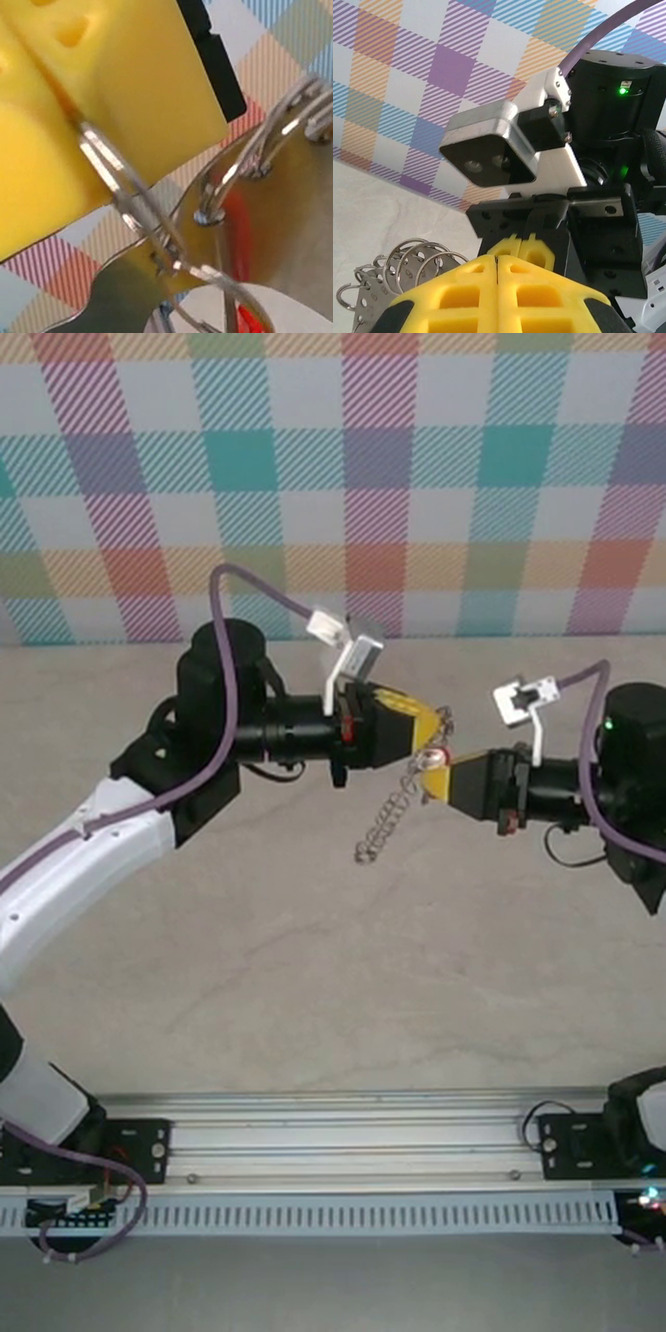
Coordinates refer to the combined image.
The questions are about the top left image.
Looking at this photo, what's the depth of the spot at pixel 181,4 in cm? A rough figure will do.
14 centimetres

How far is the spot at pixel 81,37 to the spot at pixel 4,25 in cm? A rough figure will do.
1 centimetre

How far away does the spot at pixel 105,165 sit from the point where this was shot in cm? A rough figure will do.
6 centimetres

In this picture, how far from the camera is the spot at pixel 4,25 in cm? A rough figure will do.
7 centimetres

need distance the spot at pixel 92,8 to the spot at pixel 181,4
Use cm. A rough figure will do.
7 centimetres

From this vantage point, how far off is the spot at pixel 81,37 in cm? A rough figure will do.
7 centimetres

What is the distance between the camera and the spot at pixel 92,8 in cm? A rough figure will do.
7 centimetres

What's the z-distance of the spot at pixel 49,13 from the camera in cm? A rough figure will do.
7 centimetres

